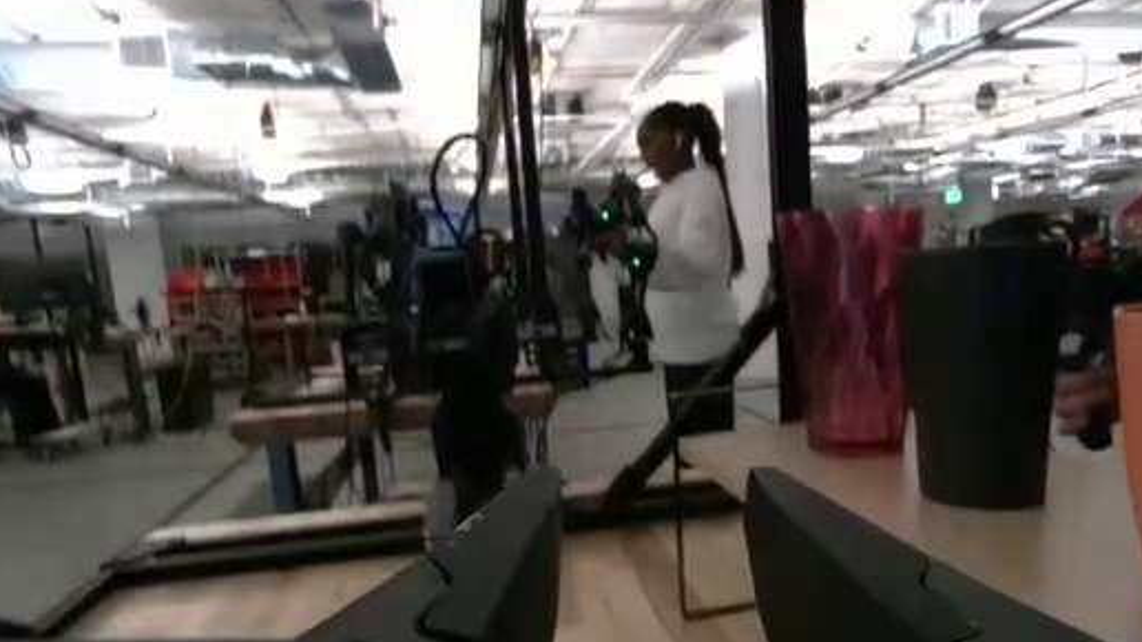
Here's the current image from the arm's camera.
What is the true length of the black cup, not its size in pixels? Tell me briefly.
About 13 cm.
